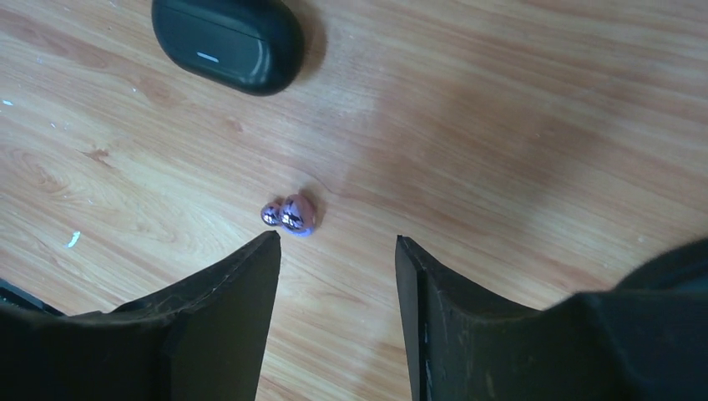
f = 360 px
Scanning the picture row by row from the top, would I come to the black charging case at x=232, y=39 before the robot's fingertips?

Yes

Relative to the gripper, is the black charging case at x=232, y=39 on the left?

Yes

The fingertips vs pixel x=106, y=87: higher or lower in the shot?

Lower

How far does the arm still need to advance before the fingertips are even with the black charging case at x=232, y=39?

5.1 centimetres

